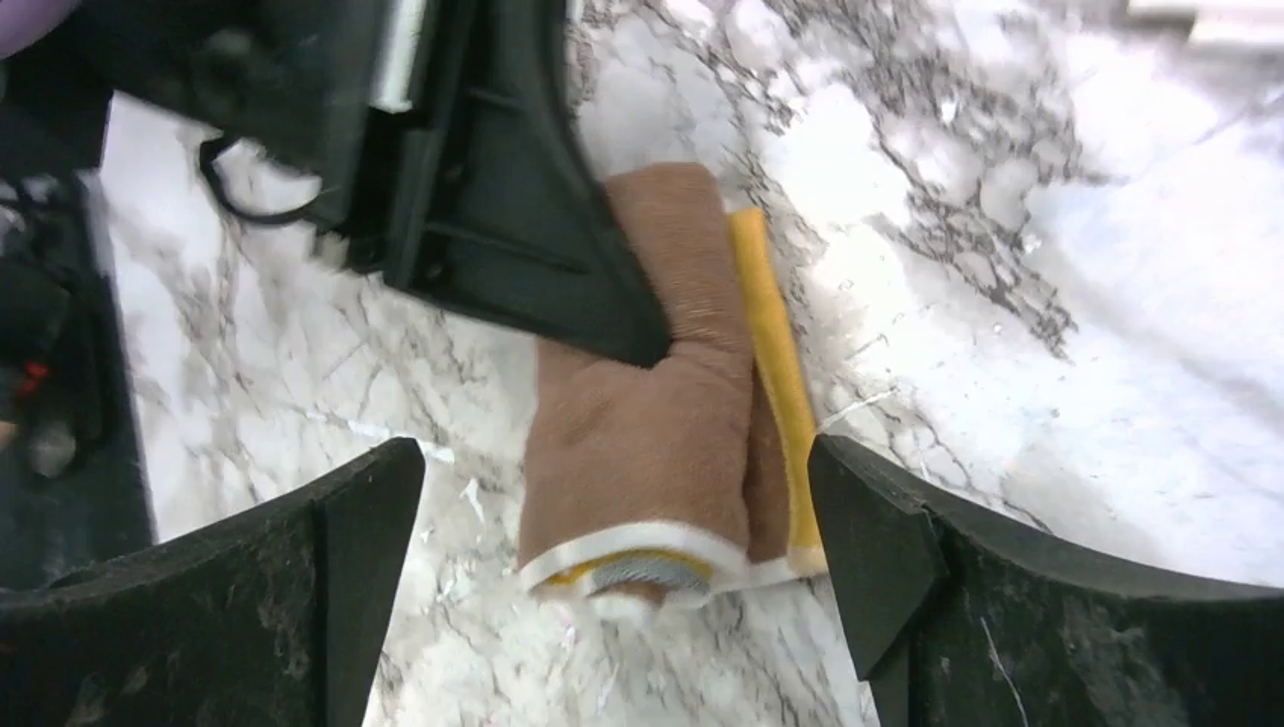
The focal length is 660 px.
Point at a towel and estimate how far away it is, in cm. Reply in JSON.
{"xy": [666, 511], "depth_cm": 17.1}
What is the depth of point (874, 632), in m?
0.111
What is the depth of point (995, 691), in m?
0.074
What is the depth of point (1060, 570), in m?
0.072
